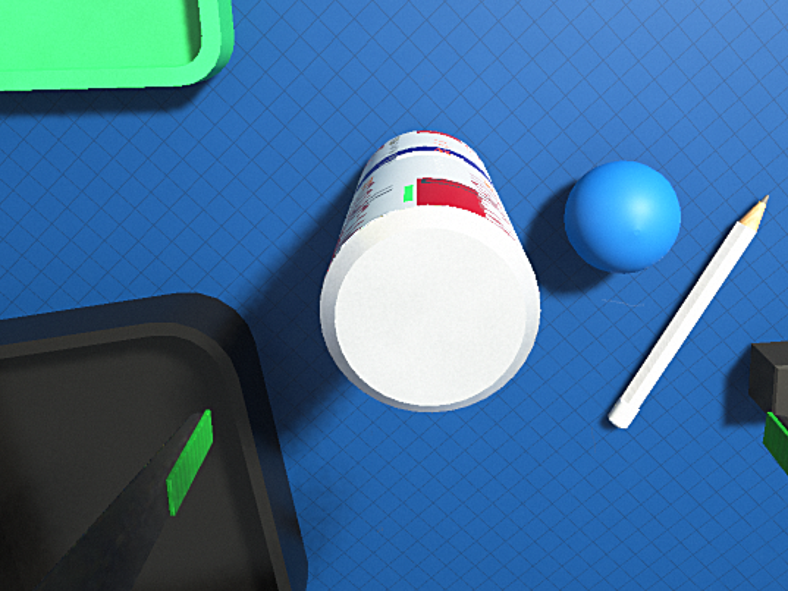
Prompt: Determine if the ball at (622, 217) is positioned left of the end effector.
[A] Yes
[B] No
Response: B

Prompt: How much space is there between your fingertips and the tray at (103, 430)?
[A] 15.1 centimetres
[B] 25.5 centimetres
Response: B

Prompt: In this image, how far are the gripper's fingertips from the can at (429, 280)?
[A] 5.0 centimetres
[B] 3.0 centimetres
Response: A

Prompt: Is the separation between the pencil at (687, 316) and the tool tip below 40 centimetres?
[A] No
[B] Yes
Response: B

